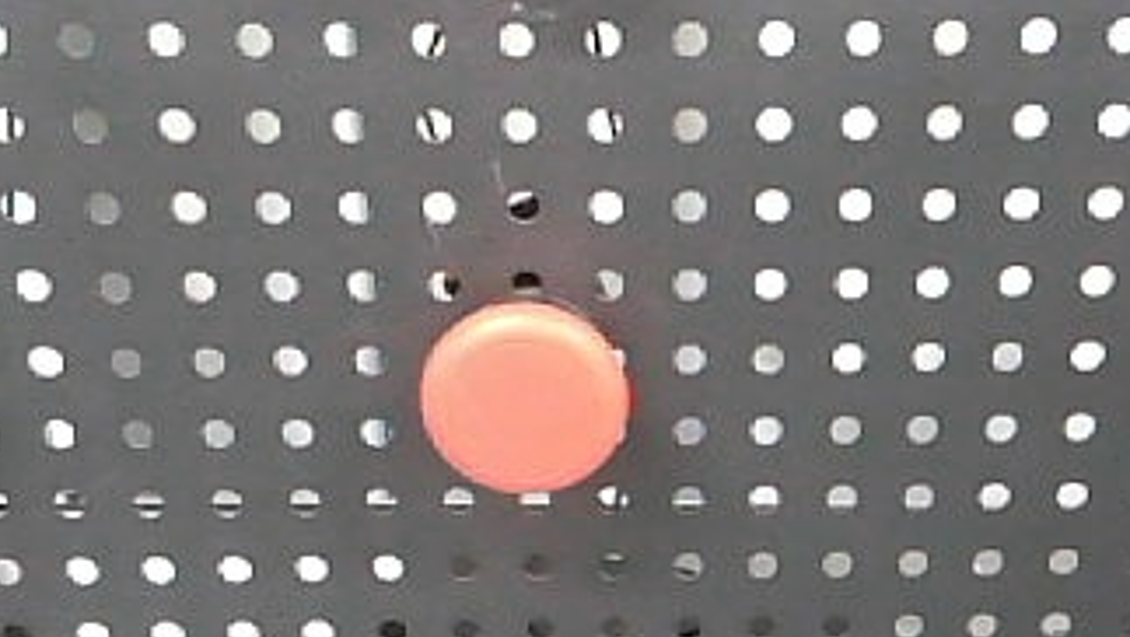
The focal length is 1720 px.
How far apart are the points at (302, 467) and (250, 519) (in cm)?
1.7
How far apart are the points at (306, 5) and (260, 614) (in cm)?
12.8
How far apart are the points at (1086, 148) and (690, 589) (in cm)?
12.0
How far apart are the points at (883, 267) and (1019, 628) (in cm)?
8.8
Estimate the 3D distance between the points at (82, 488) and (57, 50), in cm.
8.8
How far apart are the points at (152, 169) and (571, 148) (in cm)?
7.9
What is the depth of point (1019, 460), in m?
0.35
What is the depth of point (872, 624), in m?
0.37
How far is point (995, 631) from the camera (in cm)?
36.9
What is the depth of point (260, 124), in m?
0.32
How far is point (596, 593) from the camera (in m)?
0.36
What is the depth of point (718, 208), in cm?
32.7
